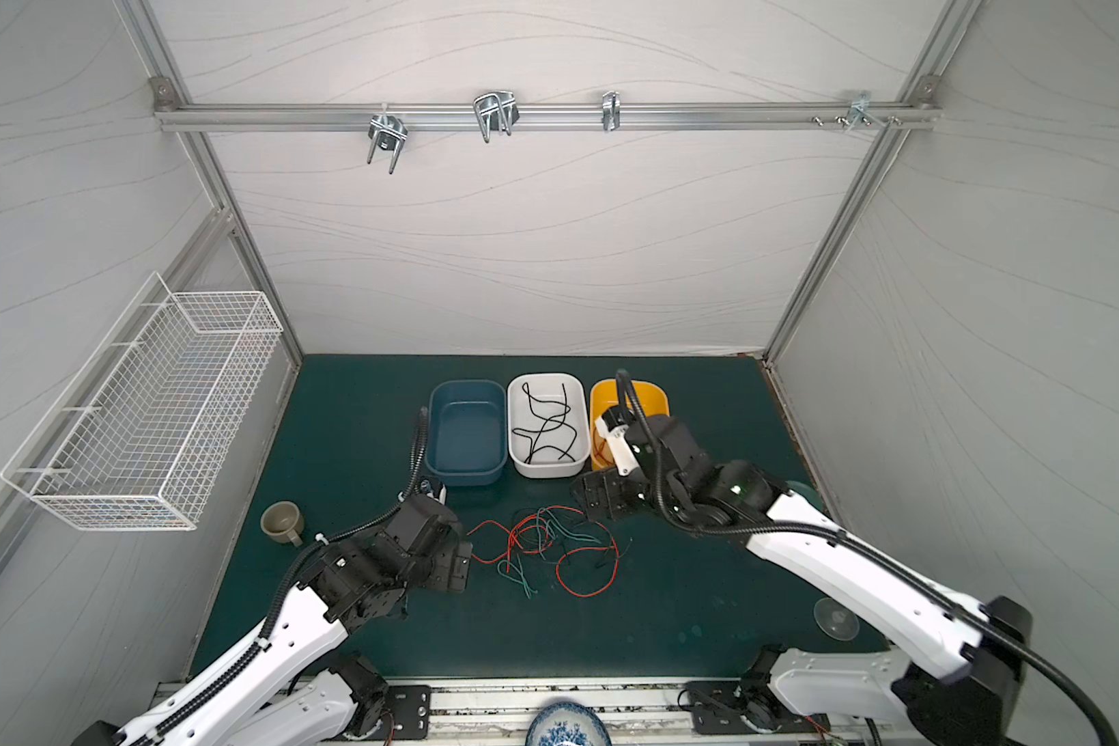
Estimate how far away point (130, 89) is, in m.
0.743
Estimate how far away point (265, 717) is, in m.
0.549
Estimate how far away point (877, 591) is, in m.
0.442
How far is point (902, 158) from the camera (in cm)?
87.4
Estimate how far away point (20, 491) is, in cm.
53.5
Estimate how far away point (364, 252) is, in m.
1.035
